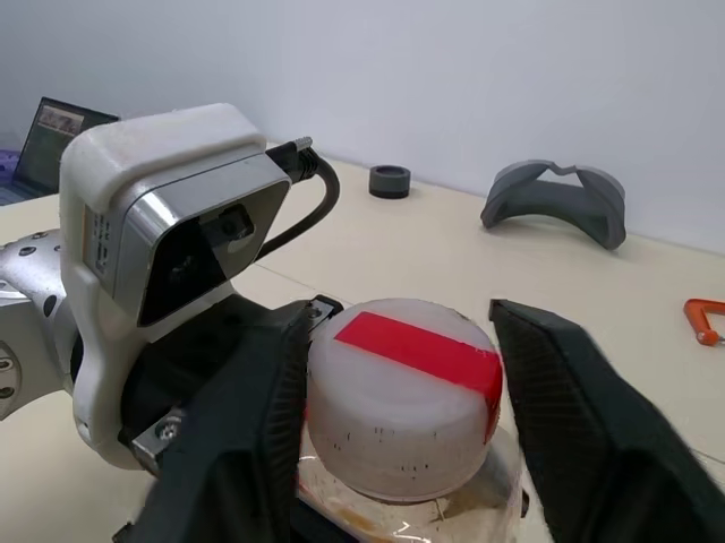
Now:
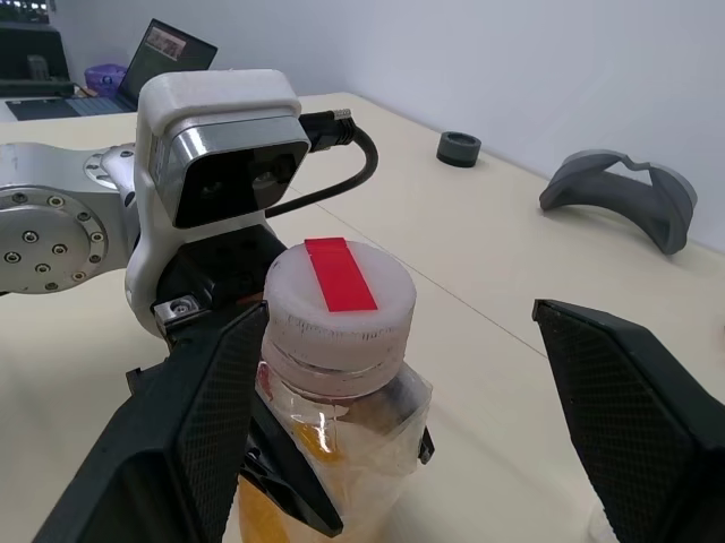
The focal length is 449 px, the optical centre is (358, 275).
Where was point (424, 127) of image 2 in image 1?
[350, 164]
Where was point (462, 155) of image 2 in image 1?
[394, 187]
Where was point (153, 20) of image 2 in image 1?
[43, 99]
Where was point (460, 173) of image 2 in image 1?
[396, 205]
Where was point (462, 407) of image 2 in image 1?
hidden
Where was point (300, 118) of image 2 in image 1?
moved
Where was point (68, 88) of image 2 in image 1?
out of view
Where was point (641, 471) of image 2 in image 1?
on the gripper
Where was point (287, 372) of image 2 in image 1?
moved
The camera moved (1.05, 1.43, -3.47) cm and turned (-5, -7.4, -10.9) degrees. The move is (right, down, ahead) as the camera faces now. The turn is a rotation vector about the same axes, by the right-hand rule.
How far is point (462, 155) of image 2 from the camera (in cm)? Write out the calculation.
Same point in image 1: (394, 187)
Lens distortion: small
With the camera's turn undone = (394, 187) rotated by (5, 7.4, 10.9) degrees = (475, 158)
Shift in x = 475 - 462 = 13 px
Pixels from centre = 475 - 358 = 117 px
Depth = (focal length · move right - pixels from centre · move ahead) / shift = (449 · 1.05 - 117 · (-3.47)) / 13 = (471.45 - (-405.99)) / 13 = 877.44 / 13 = 67.5 cm
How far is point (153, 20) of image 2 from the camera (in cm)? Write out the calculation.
Same point in image 1: (43, 99)
Lens distortion: small
With the camera's turn undone = (43, 99) rotated by (5, 7.4, 10.9) degrees = (151, 17)
Shift in y = 17 - 20 = -3 px, too small to triangulate
Depth ≈ 110.2 cm
